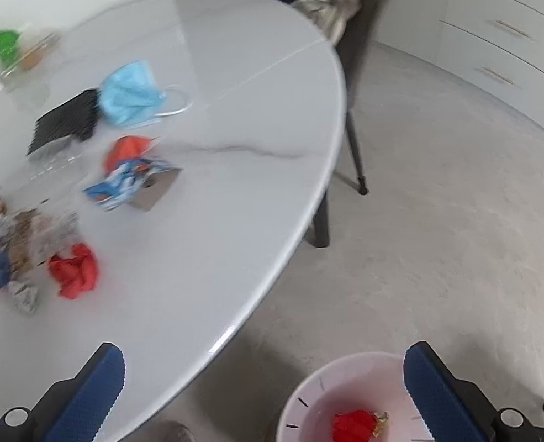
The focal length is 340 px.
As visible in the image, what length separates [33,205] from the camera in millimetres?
378

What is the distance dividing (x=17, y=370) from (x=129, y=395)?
146mm

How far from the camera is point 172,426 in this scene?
83.9cm

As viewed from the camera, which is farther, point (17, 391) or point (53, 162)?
point (53, 162)

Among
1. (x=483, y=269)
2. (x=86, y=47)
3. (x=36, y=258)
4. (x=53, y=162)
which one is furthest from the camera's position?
(x=483, y=269)

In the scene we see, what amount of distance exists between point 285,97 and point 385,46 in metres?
1.89

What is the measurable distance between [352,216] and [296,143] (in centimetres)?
86.6

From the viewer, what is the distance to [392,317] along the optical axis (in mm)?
975

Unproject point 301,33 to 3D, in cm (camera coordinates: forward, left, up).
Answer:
(53.6, -5.3, 33.2)

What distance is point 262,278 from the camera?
0.943 ft

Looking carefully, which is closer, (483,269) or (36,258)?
(36,258)

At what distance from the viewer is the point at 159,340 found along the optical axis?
10.40 inches

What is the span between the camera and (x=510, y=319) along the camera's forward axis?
0.91m

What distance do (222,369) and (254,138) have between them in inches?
30.58

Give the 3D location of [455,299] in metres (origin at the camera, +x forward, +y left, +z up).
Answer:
(0.984, -0.605, -0.244)

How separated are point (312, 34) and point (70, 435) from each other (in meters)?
0.61

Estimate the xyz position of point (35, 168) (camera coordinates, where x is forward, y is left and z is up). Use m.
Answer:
(0.420, 0.354, 0.087)

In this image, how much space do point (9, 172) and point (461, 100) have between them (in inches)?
74.71

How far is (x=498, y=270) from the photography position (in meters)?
1.02

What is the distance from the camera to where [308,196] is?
0.33m

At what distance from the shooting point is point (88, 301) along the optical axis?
0.955ft

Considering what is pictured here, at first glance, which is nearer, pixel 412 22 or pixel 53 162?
pixel 53 162

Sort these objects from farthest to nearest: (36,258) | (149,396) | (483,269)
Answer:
(483,269)
(36,258)
(149,396)
